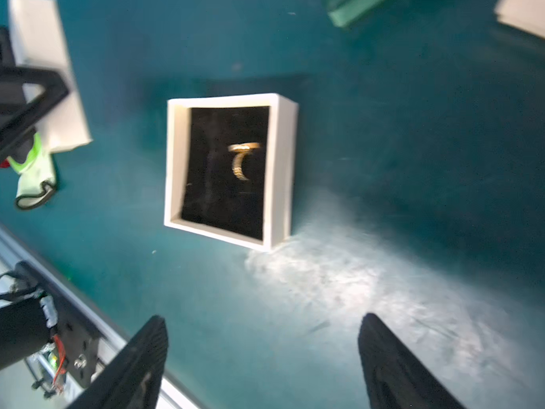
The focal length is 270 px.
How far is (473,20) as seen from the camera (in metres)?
0.133

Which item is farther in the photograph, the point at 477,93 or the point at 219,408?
the point at 219,408

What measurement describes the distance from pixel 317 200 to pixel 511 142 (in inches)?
3.82

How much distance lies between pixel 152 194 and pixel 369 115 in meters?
0.192

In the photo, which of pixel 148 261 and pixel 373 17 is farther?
pixel 148 261

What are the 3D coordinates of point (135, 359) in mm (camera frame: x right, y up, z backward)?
(-39, -41, -75)

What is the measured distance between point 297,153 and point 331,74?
50 mm

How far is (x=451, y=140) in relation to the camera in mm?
141

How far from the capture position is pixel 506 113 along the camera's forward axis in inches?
5.17

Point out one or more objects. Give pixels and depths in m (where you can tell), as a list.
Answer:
- rings [244,160]
- white box [281,164]: 0.162 m

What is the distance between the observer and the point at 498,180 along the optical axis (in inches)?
5.32

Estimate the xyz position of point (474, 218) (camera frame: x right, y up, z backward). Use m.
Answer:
(0.100, -0.006, -0.141)

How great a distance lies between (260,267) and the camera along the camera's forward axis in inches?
7.74

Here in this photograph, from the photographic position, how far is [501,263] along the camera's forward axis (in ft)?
0.453

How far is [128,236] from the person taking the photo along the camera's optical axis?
25.9 centimetres

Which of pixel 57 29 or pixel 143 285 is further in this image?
pixel 143 285

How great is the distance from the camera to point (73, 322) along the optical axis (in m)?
0.296

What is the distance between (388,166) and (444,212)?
0.114 feet
